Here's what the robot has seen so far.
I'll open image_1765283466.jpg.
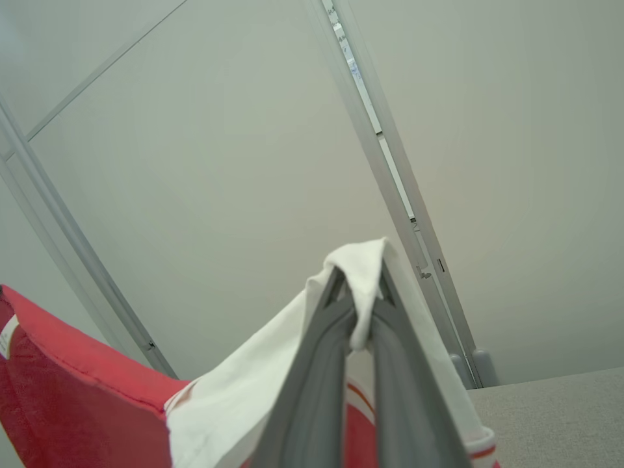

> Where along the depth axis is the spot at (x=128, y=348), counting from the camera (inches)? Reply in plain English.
Roughly 43.4 in from the viewpoint.
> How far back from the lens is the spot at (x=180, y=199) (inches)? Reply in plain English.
Approximately 35.7 in.
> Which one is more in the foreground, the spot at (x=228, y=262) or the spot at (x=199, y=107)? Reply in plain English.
I'd say the spot at (x=199, y=107).
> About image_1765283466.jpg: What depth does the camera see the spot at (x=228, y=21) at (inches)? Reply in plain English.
27.4 in or so.
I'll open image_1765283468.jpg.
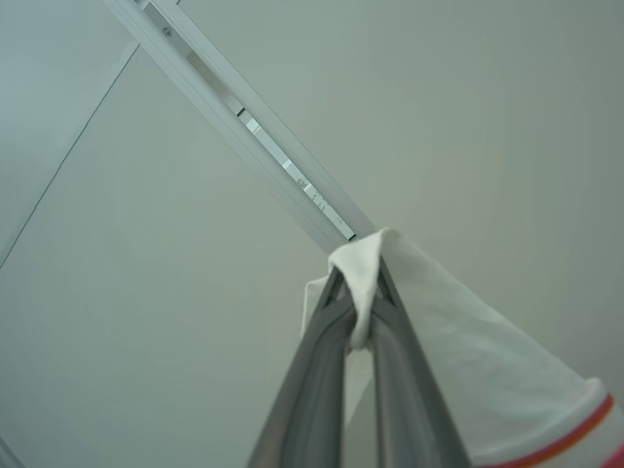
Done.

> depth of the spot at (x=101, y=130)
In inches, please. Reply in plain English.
Maybe 21.1 in.
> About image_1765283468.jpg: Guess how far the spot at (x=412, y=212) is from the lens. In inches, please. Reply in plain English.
Roughly 17.5 in from the viewpoint.
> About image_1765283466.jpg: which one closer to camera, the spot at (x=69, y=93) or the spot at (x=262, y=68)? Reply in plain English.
Going with the spot at (x=262, y=68).
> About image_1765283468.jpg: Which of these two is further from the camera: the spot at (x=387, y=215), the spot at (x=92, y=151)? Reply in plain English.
The spot at (x=92, y=151).
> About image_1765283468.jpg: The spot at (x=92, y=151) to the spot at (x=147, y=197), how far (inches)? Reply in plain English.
~4.6 in
